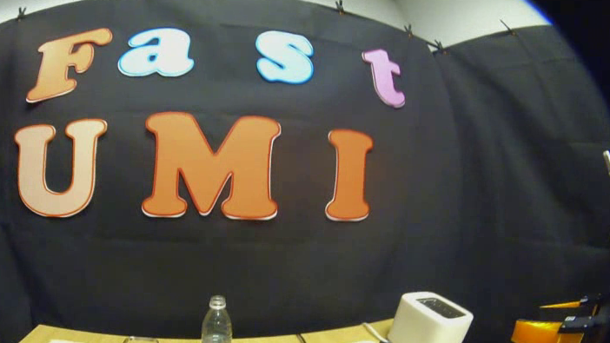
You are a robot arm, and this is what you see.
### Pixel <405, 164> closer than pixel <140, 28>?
no

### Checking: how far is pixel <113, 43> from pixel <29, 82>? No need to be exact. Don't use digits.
thirty-one centimetres

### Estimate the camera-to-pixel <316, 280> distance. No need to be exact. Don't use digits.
eighty-one centimetres

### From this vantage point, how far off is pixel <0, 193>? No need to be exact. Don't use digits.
forty-seven centimetres

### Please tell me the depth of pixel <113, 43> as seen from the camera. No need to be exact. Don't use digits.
sixty-five centimetres

